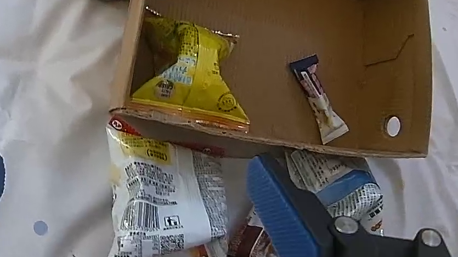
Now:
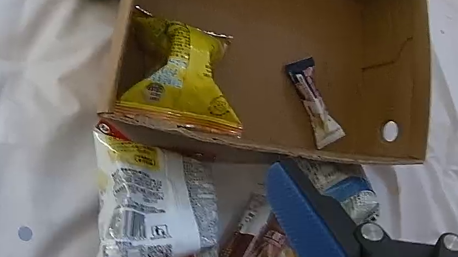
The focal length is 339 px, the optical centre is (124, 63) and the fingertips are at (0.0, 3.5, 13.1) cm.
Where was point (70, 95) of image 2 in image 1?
[83, 93]
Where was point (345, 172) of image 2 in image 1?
[349, 166]
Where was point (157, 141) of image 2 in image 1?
[168, 136]
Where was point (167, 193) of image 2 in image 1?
[178, 186]
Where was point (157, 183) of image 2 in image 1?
[169, 177]
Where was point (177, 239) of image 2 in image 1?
[189, 230]
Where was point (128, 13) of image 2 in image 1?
[139, 14]
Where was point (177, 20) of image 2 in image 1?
[186, 20]
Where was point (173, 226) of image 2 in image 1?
[185, 217]
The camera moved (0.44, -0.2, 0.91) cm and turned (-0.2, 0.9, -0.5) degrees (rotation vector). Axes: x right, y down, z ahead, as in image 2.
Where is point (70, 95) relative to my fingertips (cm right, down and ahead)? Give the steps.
Match in image 1: (83, 93)
Lens distortion: small
Without the rotation = (83, 93) rotated by (0.2, -0.9, 0.5) degrees = (77, 91)
Disparity in x = 77 - 70 = 7 px, too small to triangulate
Depth by eye ≈ 26.3 cm
Right of the camera = (x - centre x) × depth / focal length = (70 - 124) × 26.3 / 339 = -4.2 cm
Down from the camera = (y - centre y) × depth / focal length = (95 - 63) × 26.3 / 339 = 2.5 cm
From the fingertips = (right, down, depth) - fingertips = (-4.2, 2.5, 26.3) - (0.0, 3.5, 13.1) = (-4.2, -1.0, 13.2) cm
Is that point where the fingertips would close? no
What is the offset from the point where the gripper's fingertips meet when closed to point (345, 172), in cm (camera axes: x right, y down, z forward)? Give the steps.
Match in image 1: (349, 166)
Lens distortion: too large to triangulate
Depth by eye ≈ 21.8 cm
Right of the camera ≈ 17.6 cm
Down from the camera ≈ 8.7 cm
From the fingertips = (right, down, depth) - fingertips = (17.6, 8.7, 21.8) - (0.0, 3.5, 13.1) = (17.6, 5.2, 8.7) cm
Is that point where the fingertips would close? no
